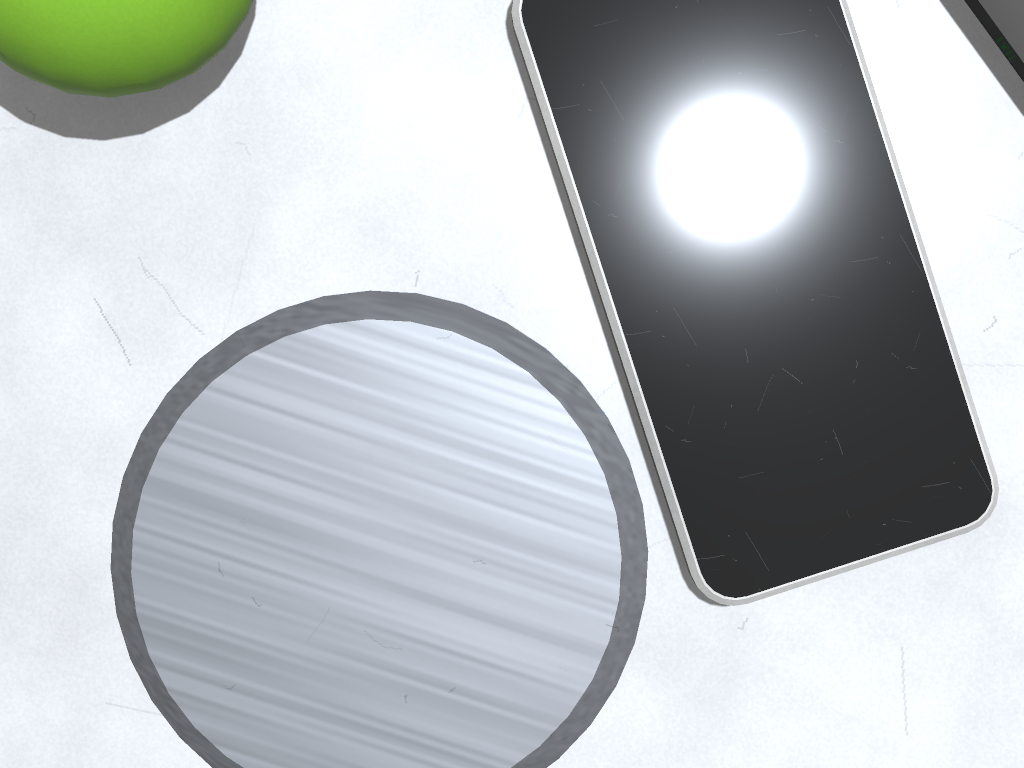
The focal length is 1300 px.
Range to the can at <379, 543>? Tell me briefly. 17.5 cm, roughly.
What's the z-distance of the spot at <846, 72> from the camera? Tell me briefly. Around 27.4 cm.
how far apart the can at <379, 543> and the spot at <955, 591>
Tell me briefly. Approximately 16.1 cm.
